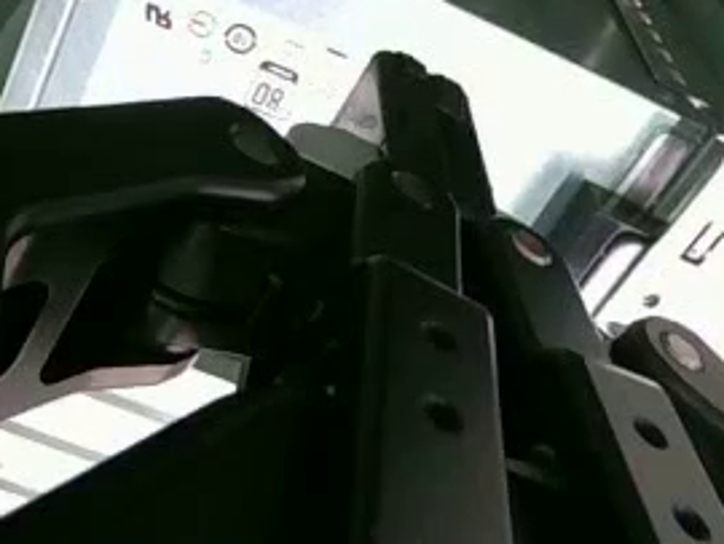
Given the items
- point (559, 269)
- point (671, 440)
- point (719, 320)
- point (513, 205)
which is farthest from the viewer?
point (719, 320)

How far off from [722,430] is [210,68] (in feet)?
0.466

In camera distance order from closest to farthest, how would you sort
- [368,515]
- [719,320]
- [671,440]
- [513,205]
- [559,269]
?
[368,515] < [671,440] < [559,269] < [513,205] < [719,320]

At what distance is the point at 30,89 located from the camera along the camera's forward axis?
0.221 metres

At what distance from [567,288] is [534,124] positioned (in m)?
0.112

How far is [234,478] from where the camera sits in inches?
3.17

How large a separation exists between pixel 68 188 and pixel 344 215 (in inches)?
1.27

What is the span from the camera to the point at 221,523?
7.6 centimetres

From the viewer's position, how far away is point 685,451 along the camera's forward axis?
0.092m

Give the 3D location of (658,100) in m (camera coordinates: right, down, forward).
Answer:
(0.062, -0.036, 0.224)

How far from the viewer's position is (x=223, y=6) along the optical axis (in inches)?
8.25

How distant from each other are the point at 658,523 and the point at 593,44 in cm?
17.2

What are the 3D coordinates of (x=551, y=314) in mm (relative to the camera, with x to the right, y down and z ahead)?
(19, 4, 111)

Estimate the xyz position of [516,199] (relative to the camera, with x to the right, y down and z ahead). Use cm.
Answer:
(3.4, -1.6, 23.7)

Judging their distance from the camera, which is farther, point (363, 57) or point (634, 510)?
point (363, 57)

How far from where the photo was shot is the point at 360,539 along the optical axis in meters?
0.068

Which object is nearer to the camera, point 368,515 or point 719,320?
point 368,515

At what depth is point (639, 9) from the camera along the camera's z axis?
0.276 metres

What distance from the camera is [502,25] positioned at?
216 millimetres

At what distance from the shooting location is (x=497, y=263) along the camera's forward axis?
0.116 m

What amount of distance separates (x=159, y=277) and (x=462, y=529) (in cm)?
5.0

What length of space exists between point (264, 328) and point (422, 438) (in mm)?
38

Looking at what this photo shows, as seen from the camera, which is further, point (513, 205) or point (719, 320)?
point (719, 320)
